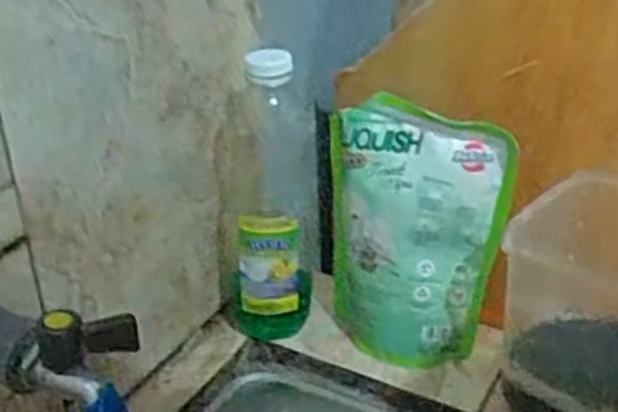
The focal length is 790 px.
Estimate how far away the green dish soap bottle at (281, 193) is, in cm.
61.2
